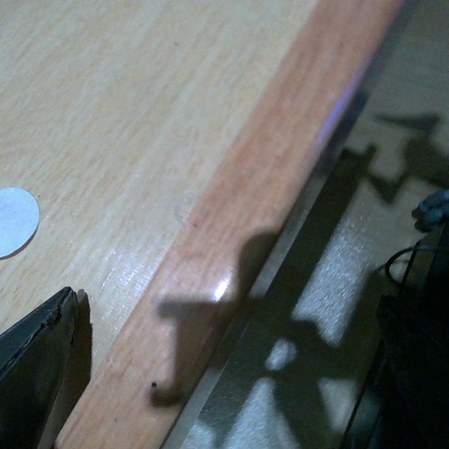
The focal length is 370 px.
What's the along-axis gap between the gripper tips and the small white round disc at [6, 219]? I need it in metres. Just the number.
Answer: 0.03
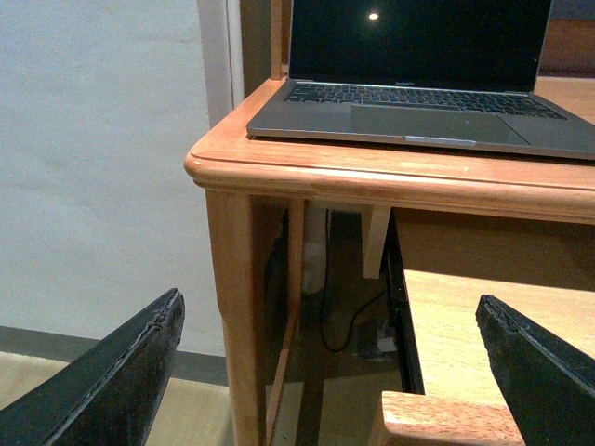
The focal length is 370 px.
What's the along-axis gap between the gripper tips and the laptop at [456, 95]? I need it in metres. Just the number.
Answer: 0.39
